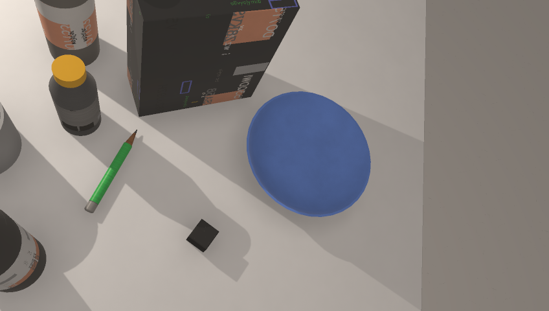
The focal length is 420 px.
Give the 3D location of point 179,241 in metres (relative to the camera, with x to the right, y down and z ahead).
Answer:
(-0.114, 0.103, 0.498)

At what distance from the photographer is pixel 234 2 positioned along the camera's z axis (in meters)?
0.400

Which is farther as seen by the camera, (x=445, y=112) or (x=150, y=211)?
(x=445, y=112)

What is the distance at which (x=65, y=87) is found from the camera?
16.27 inches

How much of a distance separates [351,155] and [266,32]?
0.229 m

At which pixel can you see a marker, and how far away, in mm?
(110,175), 489 mm

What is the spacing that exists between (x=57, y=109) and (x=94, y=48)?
0.110 metres

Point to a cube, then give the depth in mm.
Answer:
(202, 235), 484 mm

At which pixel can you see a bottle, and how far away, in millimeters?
[74, 96], 425 millimeters

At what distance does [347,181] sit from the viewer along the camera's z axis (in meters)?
0.579

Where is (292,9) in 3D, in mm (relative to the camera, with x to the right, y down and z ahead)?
(19, -148, 424)

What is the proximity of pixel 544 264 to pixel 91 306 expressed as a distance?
6.411 feet

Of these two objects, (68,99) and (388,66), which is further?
(388,66)

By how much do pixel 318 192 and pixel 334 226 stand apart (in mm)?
50

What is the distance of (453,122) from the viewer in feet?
6.337

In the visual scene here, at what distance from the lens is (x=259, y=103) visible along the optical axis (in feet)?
1.965

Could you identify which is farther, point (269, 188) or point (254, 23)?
point (269, 188)

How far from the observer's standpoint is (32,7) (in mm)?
543

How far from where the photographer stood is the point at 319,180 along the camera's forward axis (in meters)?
0.581

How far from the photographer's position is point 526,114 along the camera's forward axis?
2.107m

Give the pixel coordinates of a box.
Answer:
(201, 49)
